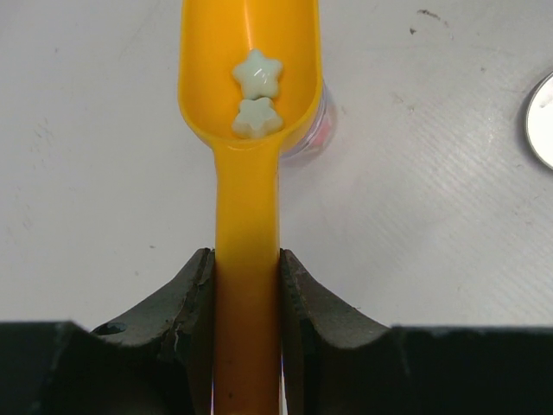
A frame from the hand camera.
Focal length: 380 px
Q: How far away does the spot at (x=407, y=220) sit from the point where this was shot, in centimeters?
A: 30.4cm
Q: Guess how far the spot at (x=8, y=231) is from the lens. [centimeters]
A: 44.6cm
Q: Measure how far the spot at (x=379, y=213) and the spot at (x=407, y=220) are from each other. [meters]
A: 0.022m
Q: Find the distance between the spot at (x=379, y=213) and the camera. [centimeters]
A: 31.1cm
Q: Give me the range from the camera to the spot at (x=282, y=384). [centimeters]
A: 11.6cm
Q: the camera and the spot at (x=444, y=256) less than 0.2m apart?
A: No
